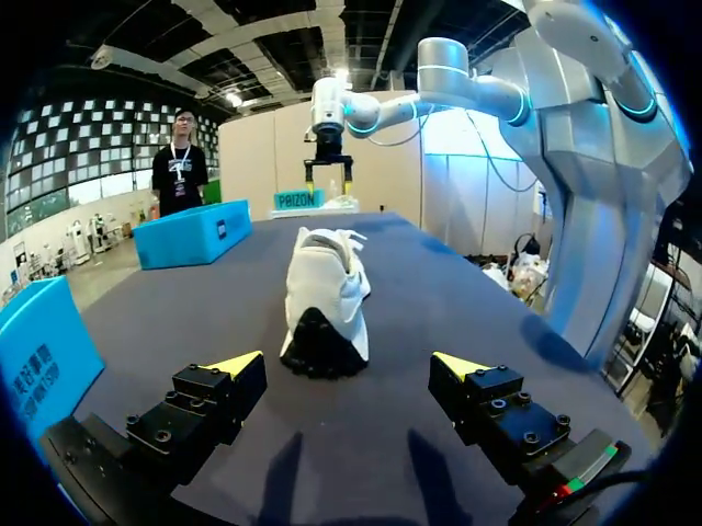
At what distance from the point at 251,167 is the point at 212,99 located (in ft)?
15.543

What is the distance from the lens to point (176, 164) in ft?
3.982

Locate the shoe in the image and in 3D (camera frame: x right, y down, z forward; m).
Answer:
(324, 290), at (-0.021, 0.019, 0.194)

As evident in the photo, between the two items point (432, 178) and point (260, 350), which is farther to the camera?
point (432, 178)

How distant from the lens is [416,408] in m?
0.170

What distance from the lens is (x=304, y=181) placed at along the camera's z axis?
2376 millimetres

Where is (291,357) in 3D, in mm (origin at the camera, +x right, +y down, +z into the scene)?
(-58, 90, 215)

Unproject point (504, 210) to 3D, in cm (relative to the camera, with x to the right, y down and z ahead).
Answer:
(176.8, -65.5, 216.3)

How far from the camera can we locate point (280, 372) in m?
0.218

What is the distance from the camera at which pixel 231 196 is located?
2509 mm

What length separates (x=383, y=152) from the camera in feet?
6.731

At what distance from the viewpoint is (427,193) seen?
215.7 centimetres

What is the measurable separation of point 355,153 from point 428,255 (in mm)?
1906

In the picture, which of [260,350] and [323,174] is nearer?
[260,350]

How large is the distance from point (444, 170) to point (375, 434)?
2.364 meters

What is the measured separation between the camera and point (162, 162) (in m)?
1.136

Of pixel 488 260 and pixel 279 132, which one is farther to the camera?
pixel 488 260

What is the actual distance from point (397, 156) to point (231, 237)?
189.4 cm
